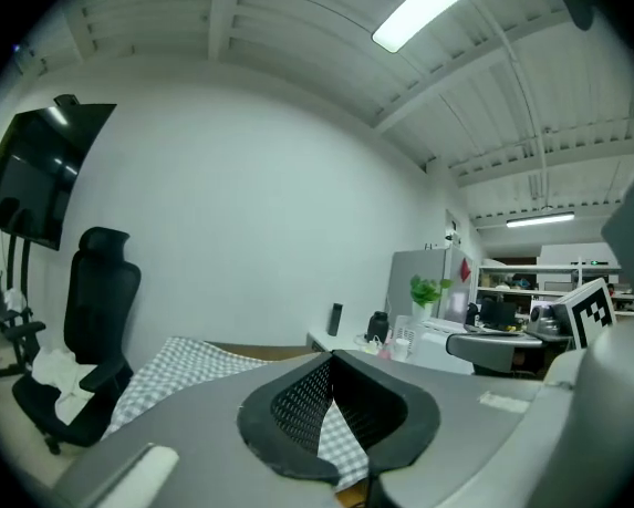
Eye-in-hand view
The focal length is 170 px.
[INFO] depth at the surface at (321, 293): 112.2 centimetres
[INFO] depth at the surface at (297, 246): 107.0 centimetres
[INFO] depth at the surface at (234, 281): 89.9 centimetres
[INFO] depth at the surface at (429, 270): 106.1 centimetres
